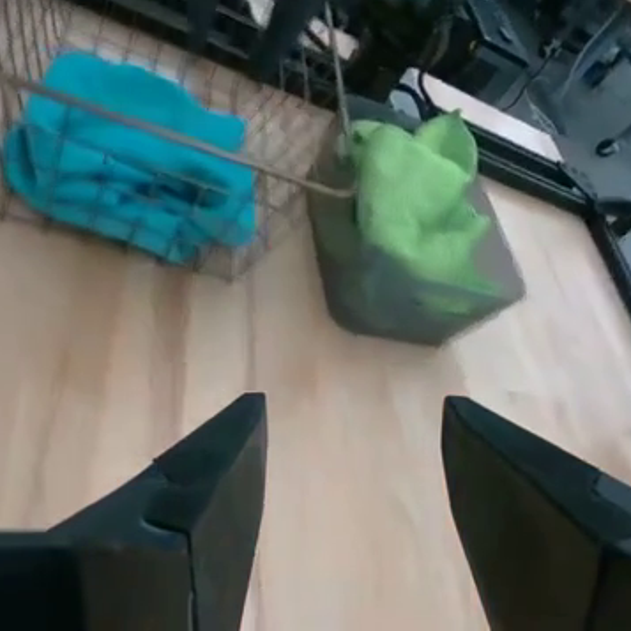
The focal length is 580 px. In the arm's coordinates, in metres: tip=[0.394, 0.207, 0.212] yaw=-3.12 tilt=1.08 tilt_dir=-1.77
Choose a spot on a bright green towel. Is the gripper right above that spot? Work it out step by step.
Bright green towel: pixel (419, 221)
Where the gripper would land: (141, 627)
Error right in the picture: about 0.146 m
Error up in the picture: about 0.274 m
Picture right, in the arm's axes = (cos(yaw), sin(yaw)) = (cos(-3.12), sin(-3.12)) = (-1.000, -0.022)
Picture up, in the arm's axes = (-sin(yaw), cos(yaw)) = (0.022, -1.000)
Move = error right * picture right + error up * picture up = 0.146 * (-1.000, -0.022) + 0.274 * (0.022, -1.000) = (-0.140, -0.277) m
Target = tip + move = (0.394, 0.207) + (-0.140, -0.277) = (0.254, -0.070) m
Distance to move = sqrt((-0.140)^2 + (-0.277)^2) = 0.310 m
Lined up (within 0.02 m)? 0.310 >= 0.02, so no
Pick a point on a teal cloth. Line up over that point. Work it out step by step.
Teal cloth: pixel (101, 174)
Where the gripper would land: (141, 627)
Error right in the picture: about -0.077 m
Error up in the picture: about 0.225 m
Picture right, in the arm's axes = (cos(yaw), sin(yaw)) = (cos(-3.12), sin(-3.12)) = (-1.000, -0.022)
Picture up, in the arm's axes = (-sin(yaw), cos(yaw)) = (0.022, -1.000)
Move = error right * picture right + error up * picture up = -0.077 * (-1.000, -0.022) + 0.225 * (0.022, -1.000) = (0.082, -0.223) m
Target = tip + move = (0.394, 0.207) + (0.082, -0.223) = (0.476, -0.016) m
Distance to move = sqrt(0.082^2 + (-0.223)^2) = 0.238 m
Already lined up (within 0.02 m)? 0.238 >= 0.02, so no
